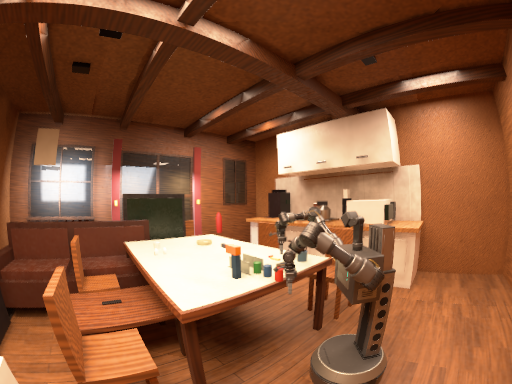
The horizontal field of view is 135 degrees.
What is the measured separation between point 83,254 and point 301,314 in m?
2.883

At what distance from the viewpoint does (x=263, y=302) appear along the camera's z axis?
100.85 inches

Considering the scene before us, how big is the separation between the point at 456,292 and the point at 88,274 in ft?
15.041

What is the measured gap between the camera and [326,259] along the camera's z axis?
5.988 feet

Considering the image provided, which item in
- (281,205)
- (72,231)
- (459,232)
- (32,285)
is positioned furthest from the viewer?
(281,205)

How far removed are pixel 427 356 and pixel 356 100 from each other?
3.345 meters

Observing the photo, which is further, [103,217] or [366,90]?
[103,217]

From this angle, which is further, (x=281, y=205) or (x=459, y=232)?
(x=281, y=205)

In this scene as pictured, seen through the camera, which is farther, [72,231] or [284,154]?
[284,154]

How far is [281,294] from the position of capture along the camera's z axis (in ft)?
9.157

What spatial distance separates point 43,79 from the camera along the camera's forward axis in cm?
144.3

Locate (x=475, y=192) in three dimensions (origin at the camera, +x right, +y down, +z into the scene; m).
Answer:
(3.477, 0.008, 2.191)

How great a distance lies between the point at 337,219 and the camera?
3.878m

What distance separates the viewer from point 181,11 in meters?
1.246

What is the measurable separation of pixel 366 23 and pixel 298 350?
3.098 m

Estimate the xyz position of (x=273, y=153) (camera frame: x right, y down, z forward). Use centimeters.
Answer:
(45.5, -100.2, 559.3)

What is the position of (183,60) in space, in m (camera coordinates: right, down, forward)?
(-0.866, -1.571, 2.173)

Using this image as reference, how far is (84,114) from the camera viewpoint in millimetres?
3091

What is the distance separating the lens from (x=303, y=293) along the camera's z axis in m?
2.774

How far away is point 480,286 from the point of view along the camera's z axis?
167.1 centimetres

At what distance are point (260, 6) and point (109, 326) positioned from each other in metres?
2.771

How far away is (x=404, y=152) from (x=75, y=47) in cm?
498.6

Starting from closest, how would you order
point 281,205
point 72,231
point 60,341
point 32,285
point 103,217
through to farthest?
point 60,341, point 32,285, point 72,231, point 103,217, point 281,205
